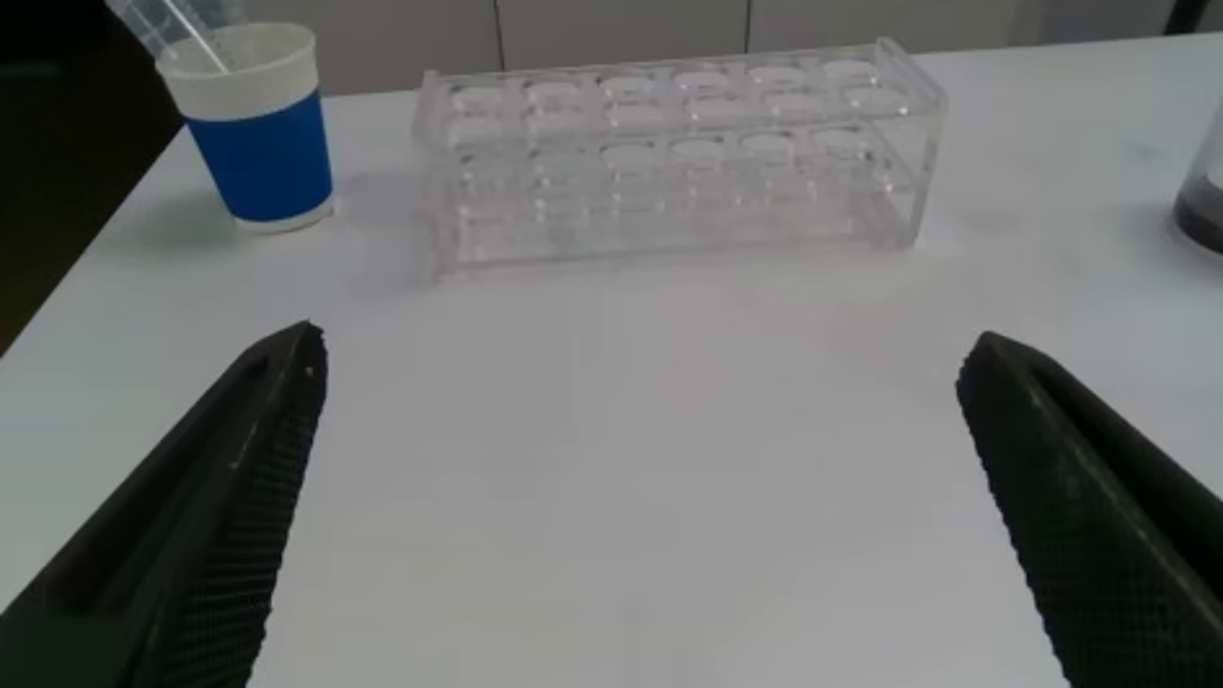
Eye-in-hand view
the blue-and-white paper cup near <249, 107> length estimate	10.6 centimetres
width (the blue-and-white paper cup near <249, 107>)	6.2 centimetres
